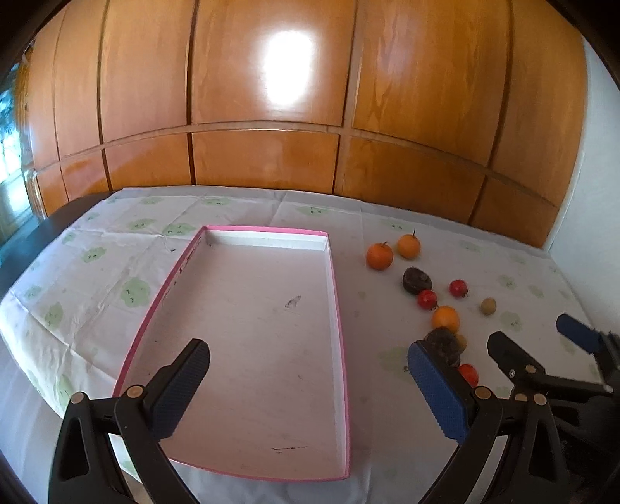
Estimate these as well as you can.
Is the surface at [391, 242] nearer to the camera than the shallow pink-rimmed tray at [331, 295], or the other way round?
The shallow pink-rimmed tray at [331, 295]
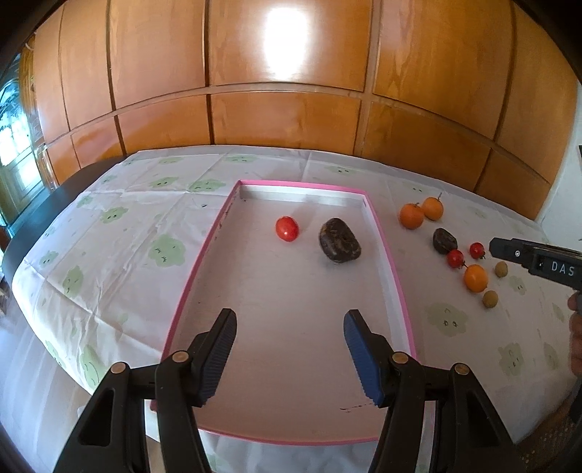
Is the surface at [436, 358] nearer to the camera than the red tomato at [286, 228], or the other way round?
The surface at [436, 358]
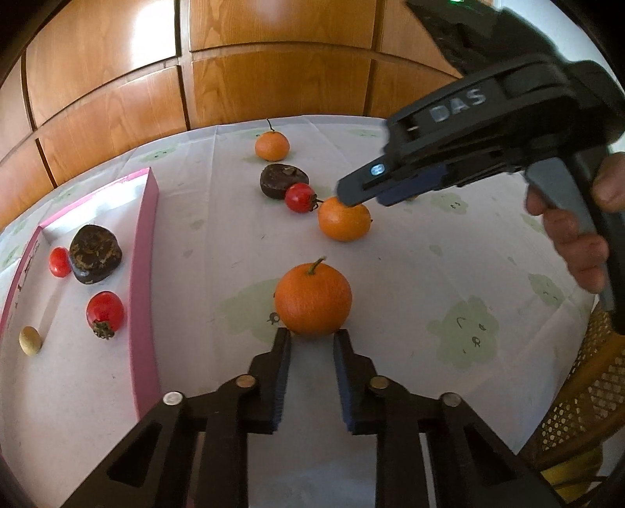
Is the surface at [490, 388] nearer to the camera than the surface at [200, 136], or the other way round?
The surface at [490, 388]
